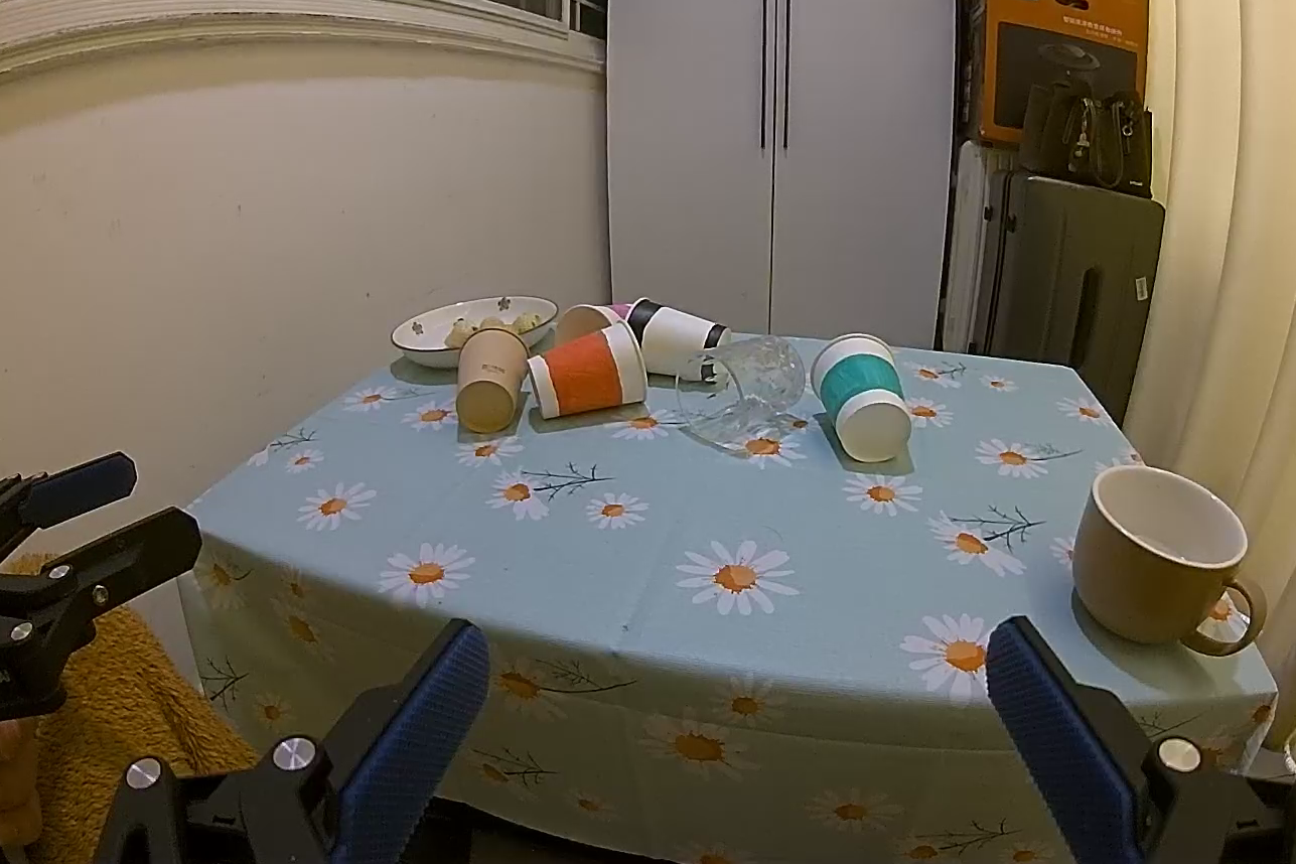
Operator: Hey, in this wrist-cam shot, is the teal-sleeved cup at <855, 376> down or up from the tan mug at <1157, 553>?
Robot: Up.
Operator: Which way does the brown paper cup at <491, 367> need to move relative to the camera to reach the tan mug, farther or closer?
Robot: Closer.
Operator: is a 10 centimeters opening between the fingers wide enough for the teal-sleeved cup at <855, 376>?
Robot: Yep.
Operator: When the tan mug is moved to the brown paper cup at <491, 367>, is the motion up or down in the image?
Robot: Up.
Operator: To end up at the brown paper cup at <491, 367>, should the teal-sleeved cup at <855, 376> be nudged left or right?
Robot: Left.
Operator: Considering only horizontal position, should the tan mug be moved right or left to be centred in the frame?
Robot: Left.
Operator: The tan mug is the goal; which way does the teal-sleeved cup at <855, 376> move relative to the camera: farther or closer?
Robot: Closer.
